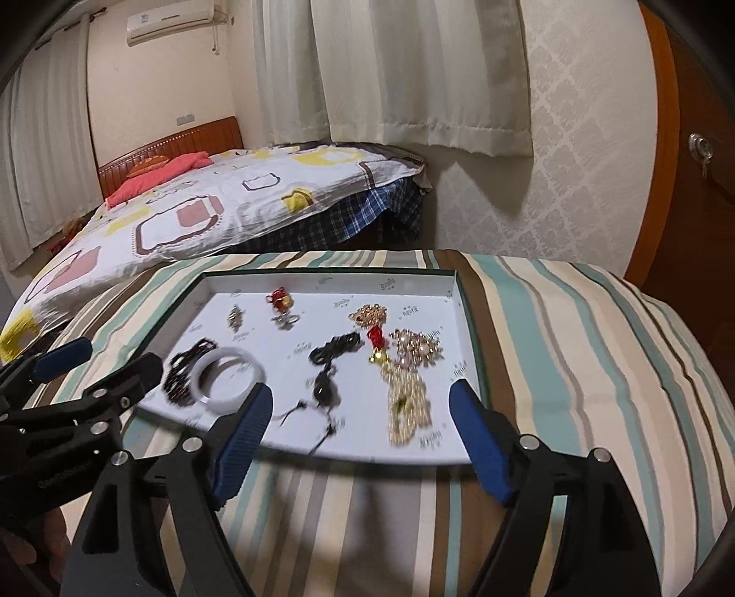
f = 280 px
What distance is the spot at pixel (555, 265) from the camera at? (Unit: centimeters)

39.1

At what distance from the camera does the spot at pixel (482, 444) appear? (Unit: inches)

3.2

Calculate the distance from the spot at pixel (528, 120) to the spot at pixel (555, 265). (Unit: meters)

0.438

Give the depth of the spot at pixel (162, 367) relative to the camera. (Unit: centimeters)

12.3

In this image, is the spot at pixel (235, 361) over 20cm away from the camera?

yes

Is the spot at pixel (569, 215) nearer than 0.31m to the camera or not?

no

